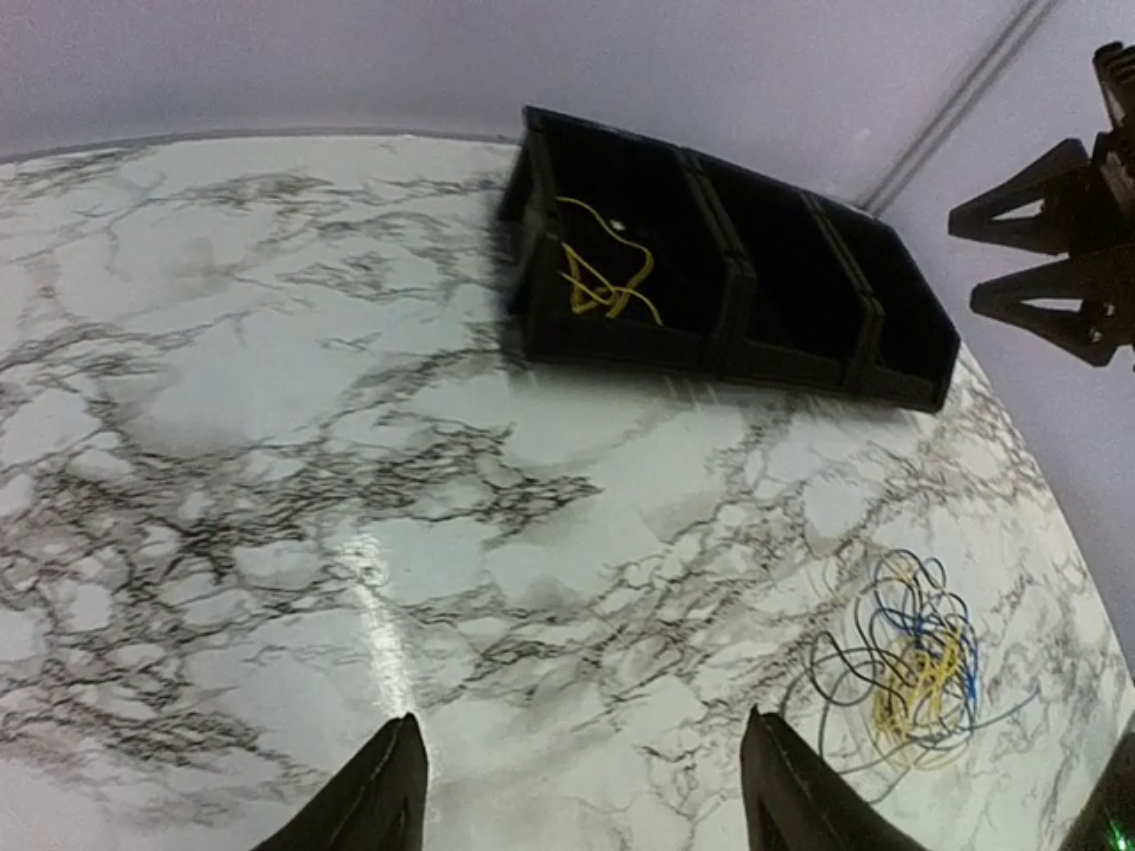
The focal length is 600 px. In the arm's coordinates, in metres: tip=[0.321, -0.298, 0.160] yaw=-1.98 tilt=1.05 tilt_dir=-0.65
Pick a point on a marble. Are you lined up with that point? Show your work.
Marble: at (302, 513)
Spot straight below the gripper: (442, 762)
Offset right in the image: about -0.073 m
Offset up in the image: about 0.101 m
Image right, in the arm's axes = (cos(yaw), sin(yaw)) = (cos(-1.98), sin(-1.98)) = (-0.398, -0.917)
Image up, in the arm's axes = (-sin(yaw), cos(yaw)) = (0.917, -0.398)
Move = offset right * image right + offset up * image up = -0.073 * (-0.398, -0.917) + 0.101 * (0.917, -0.398) = (0.122, 0.027) m
Goal = tip + move = (0.321, -0.298) + (0.122, 0.027) = (0.443, -0.271) m
Distance to move = sqrt(0.122^2 + 0.027^2) = 0.125 m
Lined up (within 0.02 m)? 0.125 >= 0.02, so no
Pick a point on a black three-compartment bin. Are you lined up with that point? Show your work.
Black three-compartment bin: at (806, 314)
Spot straight below the gripper: (442, 762)
Offset right in the image: about 0.238 m
Offset up in the image: about 0.306 m
Image right, in the arm's axes = (cos(yaw), sin(yaw)) = (cos(-1.98), sin(-1.98)) = (-0.398, -0.917)
Image up, in the arm's axes = (-sin(yaw), cos(yaw)) = (0.917, -0.398)
Move = offset right * image right + offset up * image up = 0.238 * (-0.398, -0.917) + 0.306 * (0.917, -0.398) = (0.186, -0.340) m
Goal = tip + move = (0.321, -0.298) + (0.186, -0.340) = (0.507, -0.638) m
Distance to move = sqrt(0.186^2 + (-0.340)^2) = 0.388 m
Lined up (within 0.02 m)? 0.388 >= 0.02, so no
